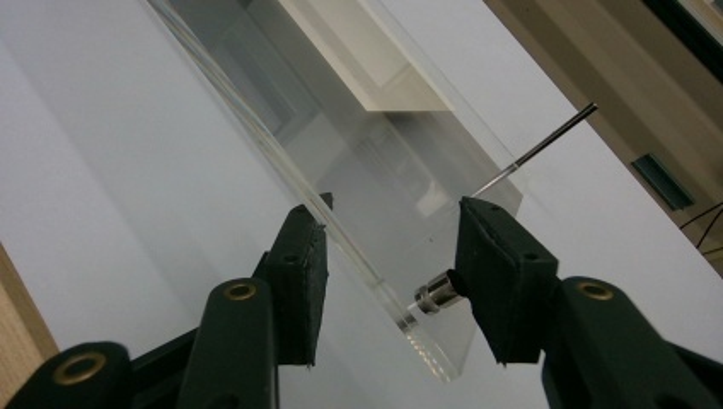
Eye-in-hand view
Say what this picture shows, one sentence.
A black two-finger gripper is open around the edge of a transparent panel, with a small metal fitting and a thin rod close by, over a white surface.
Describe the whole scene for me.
Two black gripper fingers with padded tips reach in from the bottom of the frame, on either side of the edge of a clear plastic panel. A short shiny metal fitting and a thin metal rod are by the panel near the right finger. The background is a plain white surface, with brown areas at the top right and the left edge.
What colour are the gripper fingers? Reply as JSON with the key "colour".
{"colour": "black"}
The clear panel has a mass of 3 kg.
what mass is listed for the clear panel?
3 kg
Compare the depth of the thin rod at x=546, y=142 and the surface at x=86, y=351. Which is farther?
the thin rod at x=546, y=142
